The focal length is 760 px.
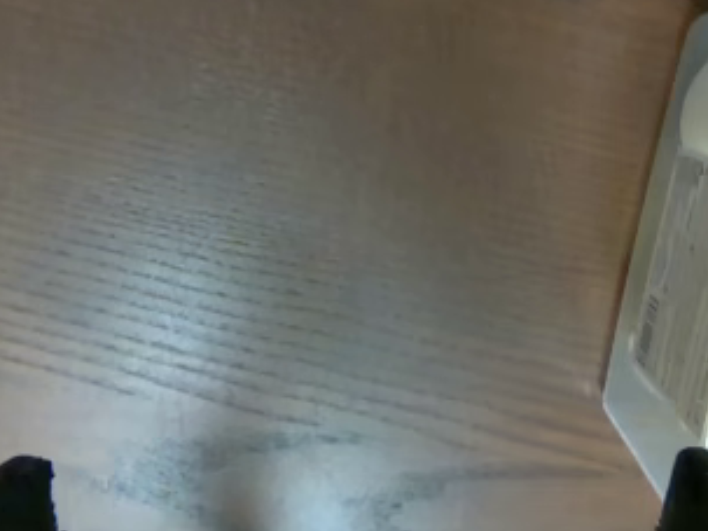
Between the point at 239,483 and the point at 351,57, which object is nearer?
the point at 351,57

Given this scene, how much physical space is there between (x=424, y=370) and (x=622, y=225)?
3.77 inches

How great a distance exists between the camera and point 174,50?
0.26 metres

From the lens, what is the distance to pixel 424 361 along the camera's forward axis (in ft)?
1.00

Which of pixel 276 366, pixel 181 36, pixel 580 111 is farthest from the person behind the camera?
pixel 276 366

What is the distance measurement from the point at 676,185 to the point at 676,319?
0.05 m

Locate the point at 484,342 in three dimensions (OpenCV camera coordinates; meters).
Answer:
(0.052, 0.030, 0.304)

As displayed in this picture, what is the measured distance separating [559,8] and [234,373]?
18.2 cm

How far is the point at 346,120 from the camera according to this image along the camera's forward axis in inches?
10.70

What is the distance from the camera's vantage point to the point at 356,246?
28.7cm

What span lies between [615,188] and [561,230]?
26mm

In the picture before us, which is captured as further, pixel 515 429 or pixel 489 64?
pixel 515 429

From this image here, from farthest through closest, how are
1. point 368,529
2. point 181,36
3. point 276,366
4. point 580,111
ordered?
point 368,529
point 276,366
point 580,111
point 181,36

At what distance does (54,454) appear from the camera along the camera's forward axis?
0.991 ft

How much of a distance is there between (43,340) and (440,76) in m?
0.18

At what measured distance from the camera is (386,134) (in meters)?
0.28

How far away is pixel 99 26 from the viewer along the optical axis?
0.25 meters

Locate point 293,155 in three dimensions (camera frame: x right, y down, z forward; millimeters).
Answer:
(-22, -40, 274)

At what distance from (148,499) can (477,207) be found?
0.18 m

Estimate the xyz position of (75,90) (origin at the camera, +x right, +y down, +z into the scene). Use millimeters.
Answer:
(-97, -61, 260)

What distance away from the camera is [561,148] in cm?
28.2

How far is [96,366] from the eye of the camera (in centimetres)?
29.2

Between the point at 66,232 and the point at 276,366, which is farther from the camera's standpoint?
the point at 276,366
